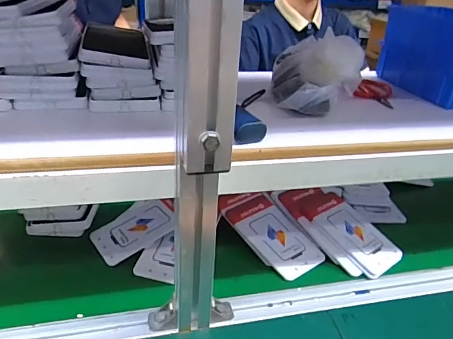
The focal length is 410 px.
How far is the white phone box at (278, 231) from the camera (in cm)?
66.5
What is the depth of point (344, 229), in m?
0.67
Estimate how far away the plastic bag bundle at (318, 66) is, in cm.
56.4
